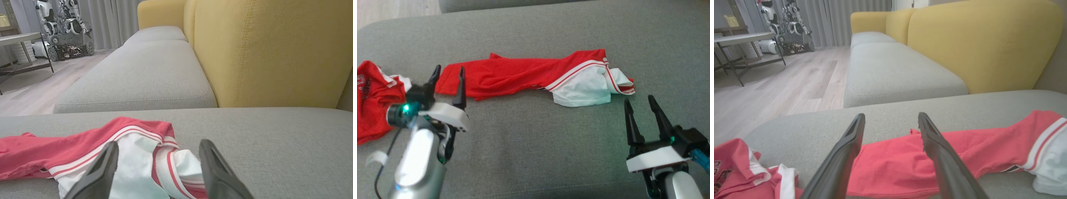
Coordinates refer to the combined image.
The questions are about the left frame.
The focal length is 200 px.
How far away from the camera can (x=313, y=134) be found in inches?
14.05

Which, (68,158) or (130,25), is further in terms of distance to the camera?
(130,25)

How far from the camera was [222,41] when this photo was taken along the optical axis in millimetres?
658

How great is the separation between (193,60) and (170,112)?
60.0 cm

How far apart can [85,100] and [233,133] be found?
19.25 inches

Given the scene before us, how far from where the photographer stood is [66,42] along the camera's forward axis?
3100mm

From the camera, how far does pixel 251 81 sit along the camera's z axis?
22.08 inches

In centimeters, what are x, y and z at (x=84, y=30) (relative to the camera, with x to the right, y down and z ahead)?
(-144.8, -108.7, 321.2)

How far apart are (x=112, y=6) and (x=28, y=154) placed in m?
3.74

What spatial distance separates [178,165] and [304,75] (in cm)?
47.2

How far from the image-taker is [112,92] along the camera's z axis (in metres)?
0.66

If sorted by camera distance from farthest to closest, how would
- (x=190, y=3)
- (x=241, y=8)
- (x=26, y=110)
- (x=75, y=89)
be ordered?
1. (x=190, y=3)
2. (x=26, y=110)
3. (x=75, y=89)
4. (x=241, y=8)

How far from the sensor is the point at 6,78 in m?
2.25

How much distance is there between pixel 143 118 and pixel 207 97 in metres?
0.29

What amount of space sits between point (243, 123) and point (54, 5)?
4.09 meters

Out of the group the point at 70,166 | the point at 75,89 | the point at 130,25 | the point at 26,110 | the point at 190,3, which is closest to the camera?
the point at 70,166

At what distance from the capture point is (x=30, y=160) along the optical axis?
0.815ft

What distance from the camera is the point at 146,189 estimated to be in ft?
0.64

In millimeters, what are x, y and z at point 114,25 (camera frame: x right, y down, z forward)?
(-1076, -1281, 3610)

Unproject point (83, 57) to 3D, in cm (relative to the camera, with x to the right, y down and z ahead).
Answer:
(-143.4, -64.0, 308.8)

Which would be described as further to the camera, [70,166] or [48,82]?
[48,82]

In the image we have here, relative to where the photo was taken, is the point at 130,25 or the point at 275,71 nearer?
the point at 275,71

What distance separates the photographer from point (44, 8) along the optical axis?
3.15m
